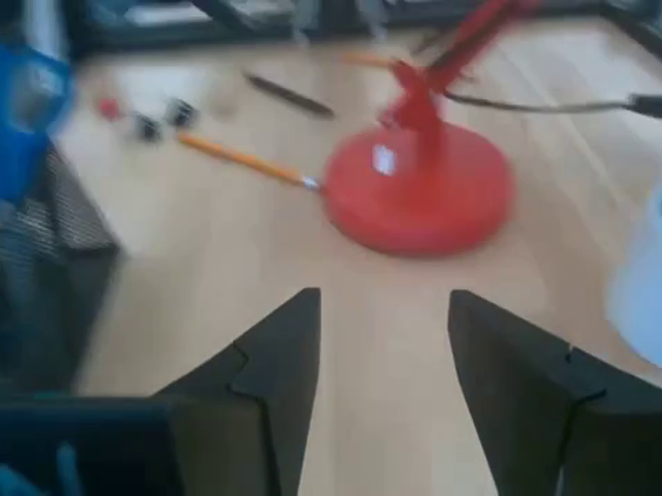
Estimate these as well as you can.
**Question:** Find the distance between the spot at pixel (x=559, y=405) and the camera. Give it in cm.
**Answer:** ~6.2 centimeters

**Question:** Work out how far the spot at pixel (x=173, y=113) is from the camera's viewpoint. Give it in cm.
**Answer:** ~48.6 centimeters

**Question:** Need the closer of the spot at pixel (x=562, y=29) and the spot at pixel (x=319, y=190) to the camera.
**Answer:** The spot at pixel (x=319, y=190)

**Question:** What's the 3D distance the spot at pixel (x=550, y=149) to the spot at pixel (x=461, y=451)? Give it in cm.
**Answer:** ~28.6 centimeters

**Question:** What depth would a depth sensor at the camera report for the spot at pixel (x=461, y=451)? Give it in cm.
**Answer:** ~21.6 centimeters

